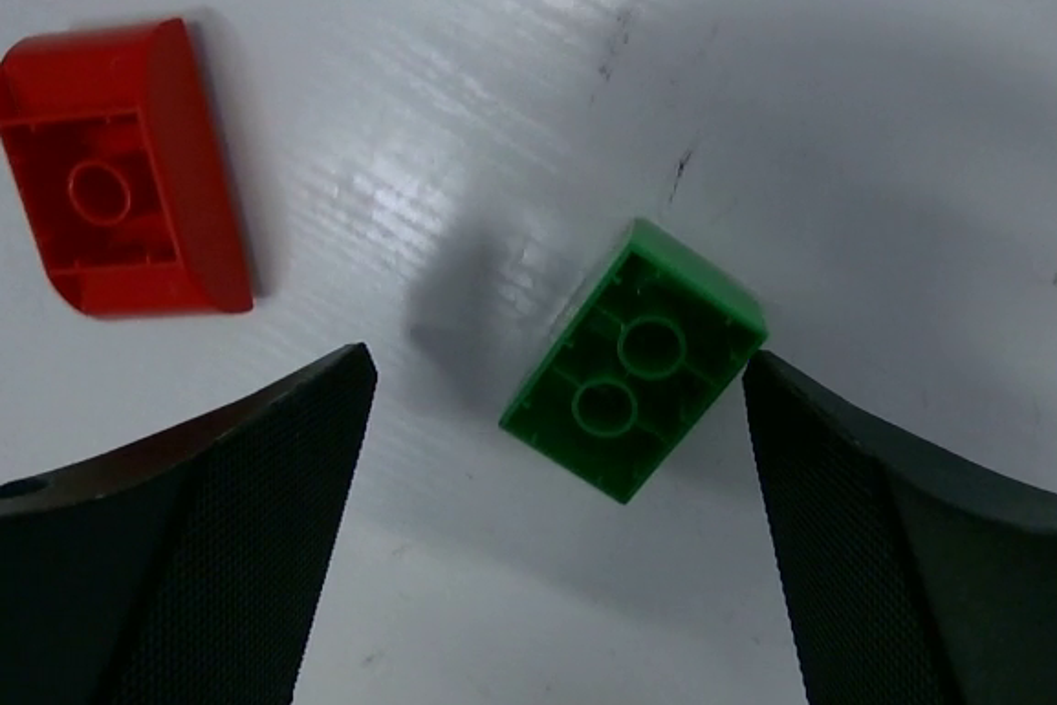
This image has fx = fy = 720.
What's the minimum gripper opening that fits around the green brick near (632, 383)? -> Around 32 millimetres
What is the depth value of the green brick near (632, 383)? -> Around 139 millimetres
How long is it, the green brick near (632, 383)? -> Around 50 millimetres
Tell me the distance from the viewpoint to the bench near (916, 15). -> Around 131 millimetres
